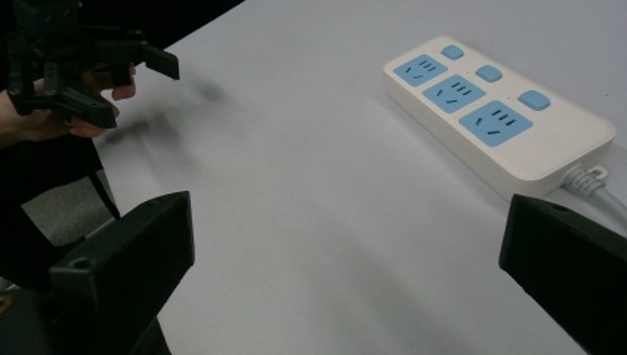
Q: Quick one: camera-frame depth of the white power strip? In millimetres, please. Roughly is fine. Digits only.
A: 206
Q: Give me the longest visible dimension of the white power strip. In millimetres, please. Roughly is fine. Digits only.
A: 161
